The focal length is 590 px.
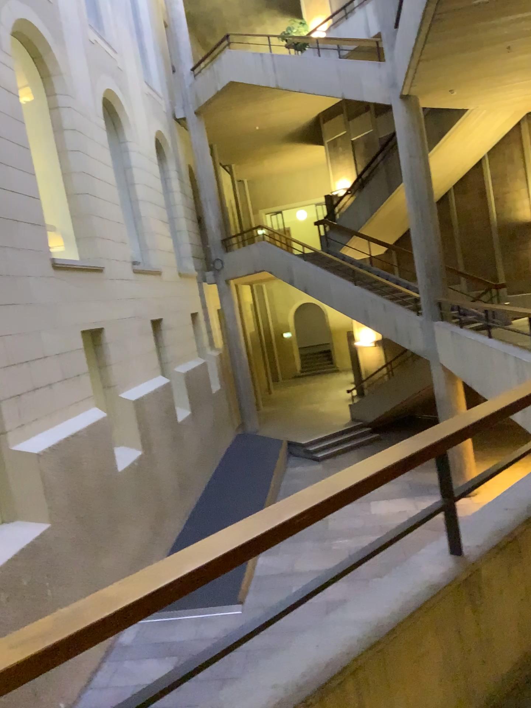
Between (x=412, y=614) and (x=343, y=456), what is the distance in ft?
1.68

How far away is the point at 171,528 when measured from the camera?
1469mm

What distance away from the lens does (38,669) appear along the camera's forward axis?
3.55 ft

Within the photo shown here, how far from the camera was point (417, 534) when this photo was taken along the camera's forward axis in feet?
6.67

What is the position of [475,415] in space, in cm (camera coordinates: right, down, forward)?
(76, 25, 212)

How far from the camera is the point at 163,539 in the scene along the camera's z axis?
1424mm

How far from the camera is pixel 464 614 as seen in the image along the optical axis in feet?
6.39

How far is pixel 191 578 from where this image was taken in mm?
1301

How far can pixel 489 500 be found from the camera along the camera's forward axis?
7.84ft

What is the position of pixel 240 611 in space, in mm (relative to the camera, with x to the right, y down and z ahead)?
(-59, 664, 1473)

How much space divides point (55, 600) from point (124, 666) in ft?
0.75

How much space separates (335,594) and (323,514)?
42 cm

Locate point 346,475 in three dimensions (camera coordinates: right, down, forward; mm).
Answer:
(235, 373, 1695)

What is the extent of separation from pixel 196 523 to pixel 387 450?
662 mm

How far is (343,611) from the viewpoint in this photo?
1810 millimetres

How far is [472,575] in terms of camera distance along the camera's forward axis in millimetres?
1993
